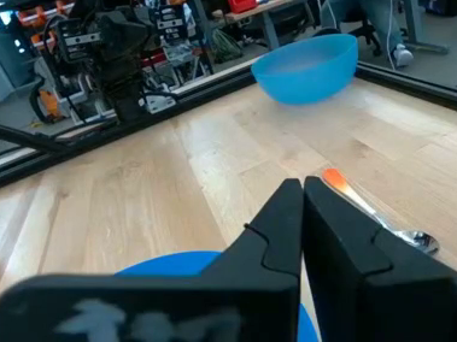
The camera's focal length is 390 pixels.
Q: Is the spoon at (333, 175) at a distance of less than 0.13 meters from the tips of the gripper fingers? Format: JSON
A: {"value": false}
